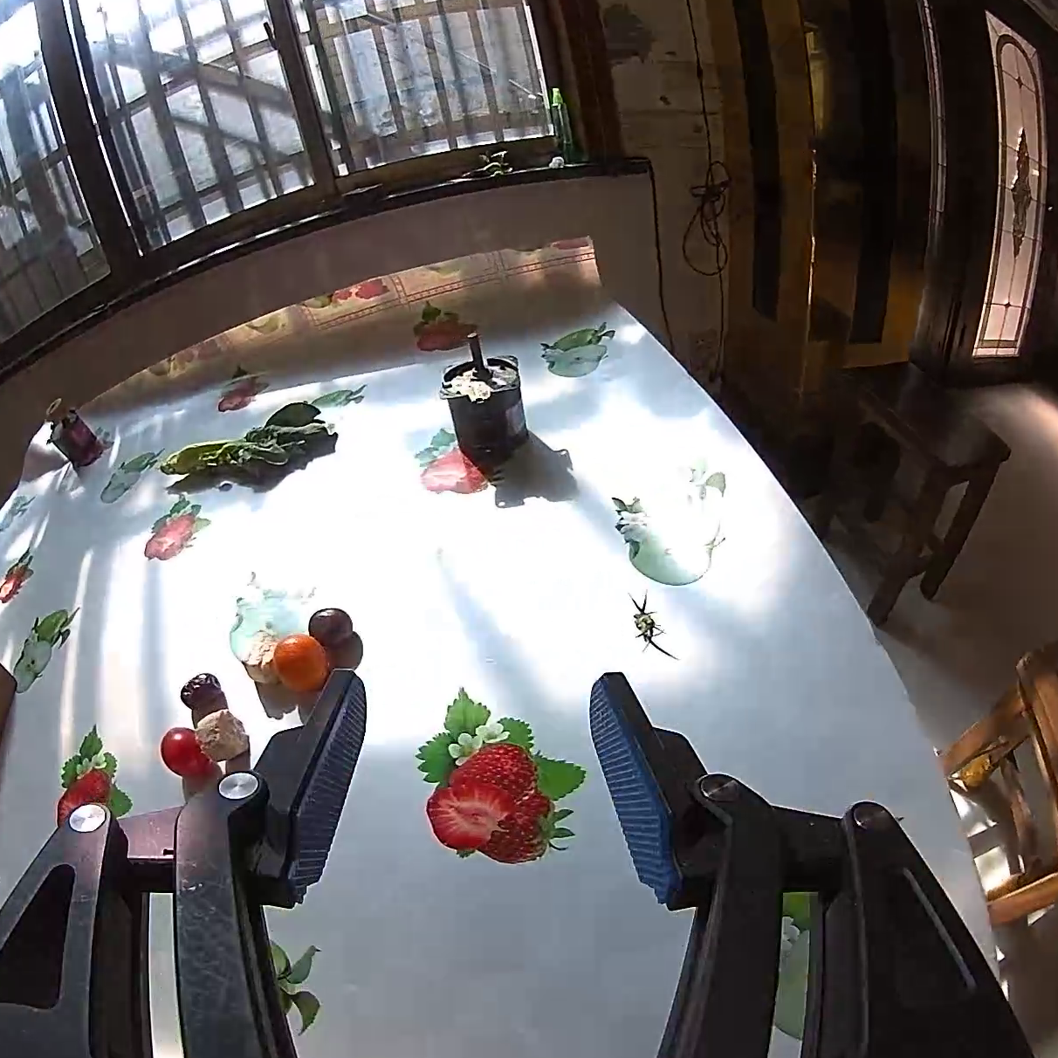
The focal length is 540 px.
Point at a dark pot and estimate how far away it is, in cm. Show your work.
Position in the image: (484, 416)
Edges: (449, 410), (521, 397)
Size in the image = √((521 - 449)² + (410 - 397)²) = 73 px
True size ≈ 5.6 cm
Distance = focal length × true size / size in the image = 540 × 5.6 / 73 = 41.4 cm
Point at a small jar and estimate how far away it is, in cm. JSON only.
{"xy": [78, 438], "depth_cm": 61.5}
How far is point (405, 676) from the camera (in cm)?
28.9
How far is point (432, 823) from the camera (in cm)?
22.6
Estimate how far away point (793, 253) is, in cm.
93.3
